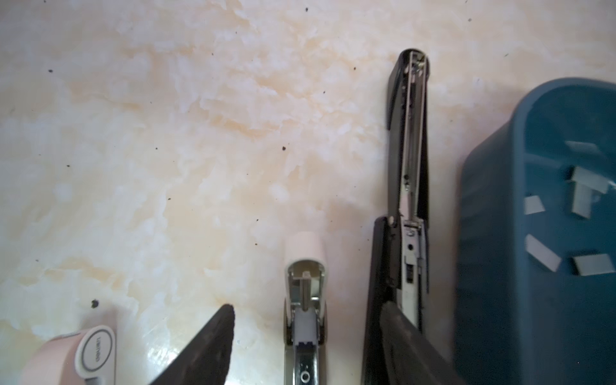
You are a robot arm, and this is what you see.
- Which side should I shove the blue tray @ (x=493, y=249) from, left or right, so it slides out of the frame across the closer side edge? Format: JSON
- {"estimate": "left"}
- In a top-bottom mirrored copy of this photo, which side shows the blue tray @ (x=493, y=249), right or left? Format: JSON
- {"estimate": "right"}
